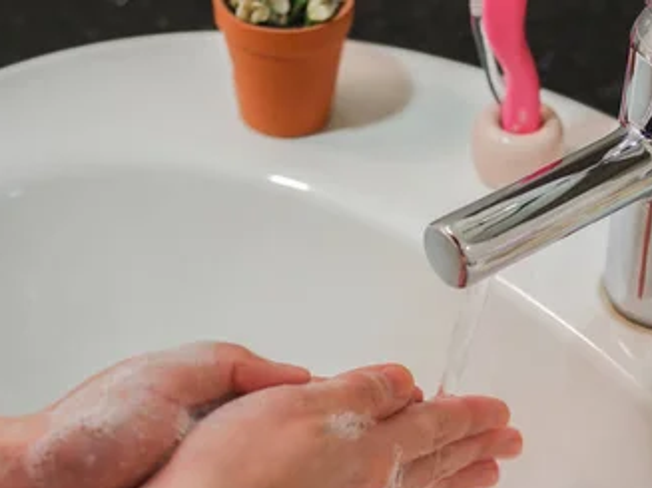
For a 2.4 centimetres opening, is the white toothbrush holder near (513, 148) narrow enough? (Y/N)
N
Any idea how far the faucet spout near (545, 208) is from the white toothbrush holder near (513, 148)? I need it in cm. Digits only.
13.1
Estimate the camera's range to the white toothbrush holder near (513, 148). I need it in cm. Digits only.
87.8
